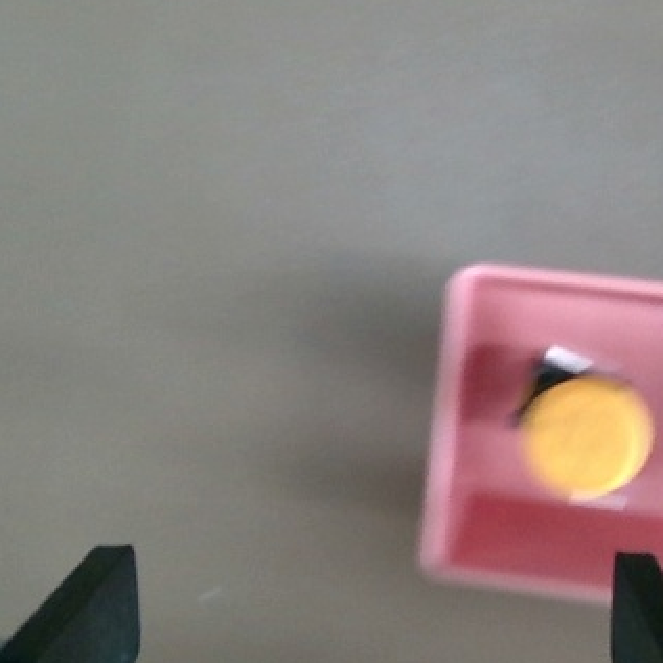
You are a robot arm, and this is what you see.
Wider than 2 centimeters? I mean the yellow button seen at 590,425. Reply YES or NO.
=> YES
